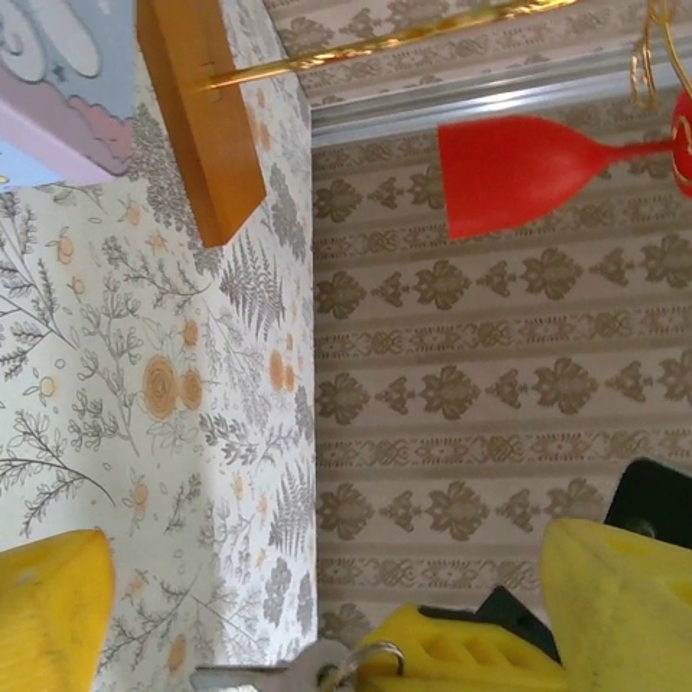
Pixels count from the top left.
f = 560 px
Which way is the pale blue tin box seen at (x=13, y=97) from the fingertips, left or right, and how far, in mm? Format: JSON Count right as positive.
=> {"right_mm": -82}
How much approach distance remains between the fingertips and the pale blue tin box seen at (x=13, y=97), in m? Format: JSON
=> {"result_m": 0.092}
